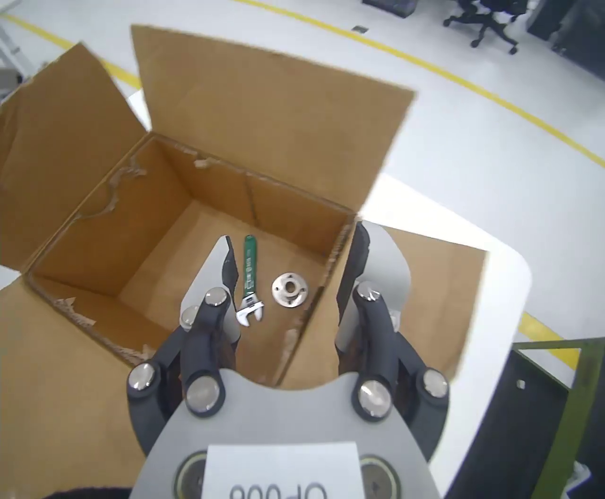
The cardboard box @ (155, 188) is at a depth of 360 mm.
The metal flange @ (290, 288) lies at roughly 376 mm from the camera.
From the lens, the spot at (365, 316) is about 78 mm away.
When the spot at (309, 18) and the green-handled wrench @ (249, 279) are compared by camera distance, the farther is the spot at (309, 18).
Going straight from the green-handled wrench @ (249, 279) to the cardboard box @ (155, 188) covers 210 mm.
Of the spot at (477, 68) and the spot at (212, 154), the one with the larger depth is the spot at (477, 68).
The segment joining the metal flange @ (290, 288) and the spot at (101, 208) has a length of 293 mm.
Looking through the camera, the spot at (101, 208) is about 302 mm away.
